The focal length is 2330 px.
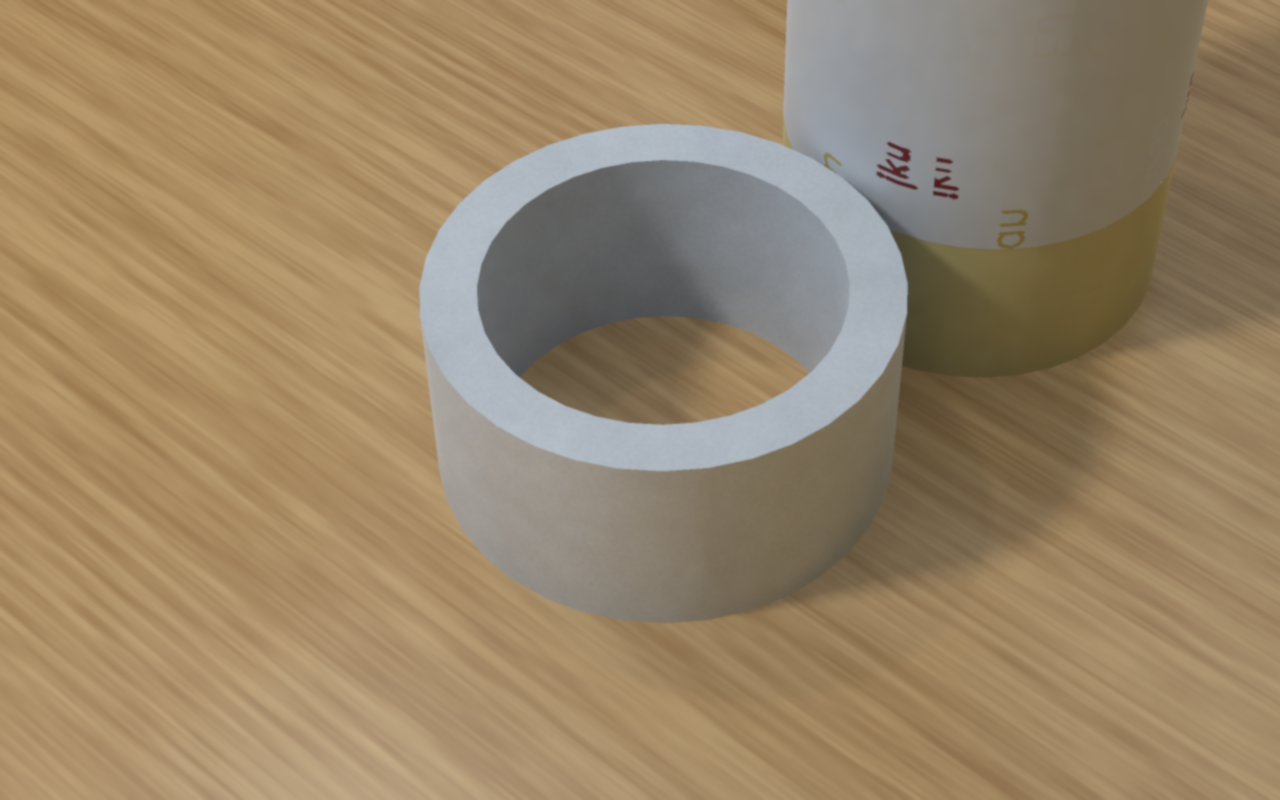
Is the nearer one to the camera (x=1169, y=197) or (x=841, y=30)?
(x=841, y=30)

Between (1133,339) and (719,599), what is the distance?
12.3cm

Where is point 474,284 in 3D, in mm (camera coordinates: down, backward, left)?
(-24, -477, 34)

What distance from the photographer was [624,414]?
0.52 m

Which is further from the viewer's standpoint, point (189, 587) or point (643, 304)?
point (643, 304)

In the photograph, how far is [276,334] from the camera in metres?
0.54

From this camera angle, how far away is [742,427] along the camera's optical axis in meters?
0.45

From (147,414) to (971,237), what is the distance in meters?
0.18

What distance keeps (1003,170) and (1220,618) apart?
0.333 feet

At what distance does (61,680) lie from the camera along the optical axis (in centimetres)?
47.1

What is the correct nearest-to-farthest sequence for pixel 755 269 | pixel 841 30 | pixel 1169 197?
pixel 841 30
pixel 755 269
pixel 1169 197

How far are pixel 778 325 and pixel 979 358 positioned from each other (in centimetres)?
4.5

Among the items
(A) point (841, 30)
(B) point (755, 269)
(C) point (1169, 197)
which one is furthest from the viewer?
(C) point (1169, 197)

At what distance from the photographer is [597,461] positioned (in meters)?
0.44

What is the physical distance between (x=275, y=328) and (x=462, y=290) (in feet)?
0.25

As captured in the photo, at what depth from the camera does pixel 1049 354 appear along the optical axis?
520 millimetres

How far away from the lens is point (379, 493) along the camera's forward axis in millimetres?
503

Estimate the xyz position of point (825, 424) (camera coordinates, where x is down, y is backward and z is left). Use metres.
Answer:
(0.005, -0.449, -0.036)

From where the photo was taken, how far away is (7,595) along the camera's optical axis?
48.6cm

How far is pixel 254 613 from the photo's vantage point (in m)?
0.48

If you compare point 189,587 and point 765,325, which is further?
point 765,325

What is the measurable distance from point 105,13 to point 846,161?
8.94 inches

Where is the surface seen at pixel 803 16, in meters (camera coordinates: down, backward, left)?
(-0.079, -0.484, -0.034)
